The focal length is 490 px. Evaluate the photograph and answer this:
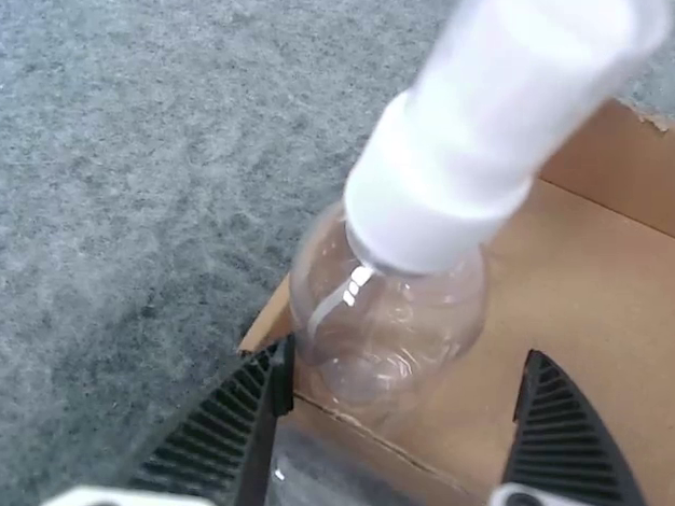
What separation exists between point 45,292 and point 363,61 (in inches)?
7.48

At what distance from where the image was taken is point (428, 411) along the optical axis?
0.593 feet

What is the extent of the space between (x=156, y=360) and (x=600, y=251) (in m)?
0.190

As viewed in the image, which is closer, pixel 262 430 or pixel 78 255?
pixel 262 430

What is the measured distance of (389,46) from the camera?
0.270m

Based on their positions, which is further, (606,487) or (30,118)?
(30,118)

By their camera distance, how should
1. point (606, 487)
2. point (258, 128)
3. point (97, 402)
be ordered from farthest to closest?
1. point (258, 128)
2. point (97, 402)
3. point (606, 487)

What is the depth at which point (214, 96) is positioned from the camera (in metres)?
0.250

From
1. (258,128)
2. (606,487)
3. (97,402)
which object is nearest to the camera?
(606,487)

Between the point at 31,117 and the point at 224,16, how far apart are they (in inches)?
4.54

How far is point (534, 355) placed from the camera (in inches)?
4.64

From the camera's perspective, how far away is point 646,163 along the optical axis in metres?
0.201

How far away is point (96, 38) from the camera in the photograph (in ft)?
0.866

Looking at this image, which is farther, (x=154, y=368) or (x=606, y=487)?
(x=154, y=368)

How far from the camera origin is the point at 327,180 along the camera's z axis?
22.8 cm

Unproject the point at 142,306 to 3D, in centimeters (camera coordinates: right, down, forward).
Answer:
(-7.8, 2.1, 19.5)

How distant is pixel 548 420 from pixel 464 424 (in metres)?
0.089

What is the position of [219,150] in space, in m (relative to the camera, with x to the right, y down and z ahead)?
(-0.057, -0.050, 0.236)

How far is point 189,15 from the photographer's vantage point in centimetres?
27.5

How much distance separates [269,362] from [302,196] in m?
0.118

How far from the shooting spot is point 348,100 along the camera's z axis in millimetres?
251

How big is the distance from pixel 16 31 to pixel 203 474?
0.280 meters

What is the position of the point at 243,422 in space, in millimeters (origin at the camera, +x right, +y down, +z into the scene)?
(-19, 34, 98)
